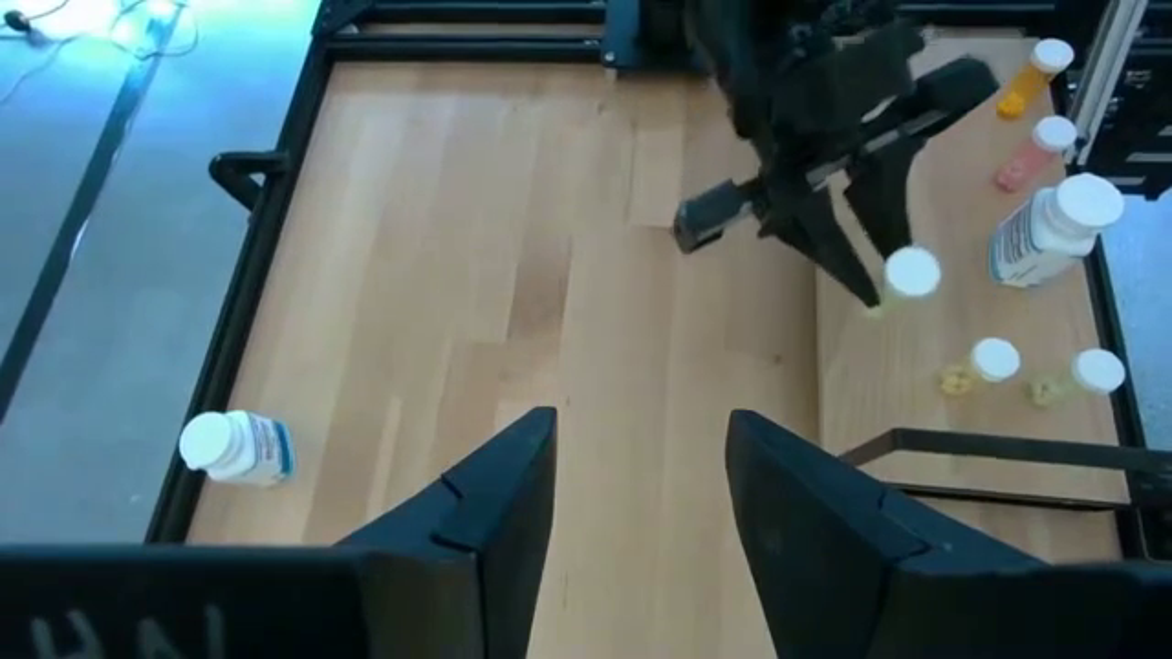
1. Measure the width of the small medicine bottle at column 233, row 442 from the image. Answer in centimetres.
5 centimetres.
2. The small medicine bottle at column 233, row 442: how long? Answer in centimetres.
8 centimetres.
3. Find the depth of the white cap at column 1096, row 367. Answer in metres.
0.36 metres.
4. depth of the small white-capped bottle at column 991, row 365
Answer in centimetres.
37 centimetres.
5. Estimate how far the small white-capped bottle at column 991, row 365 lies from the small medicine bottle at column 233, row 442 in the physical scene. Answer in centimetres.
52 centimetres.
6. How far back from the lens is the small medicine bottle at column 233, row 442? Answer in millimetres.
425 millimetres.
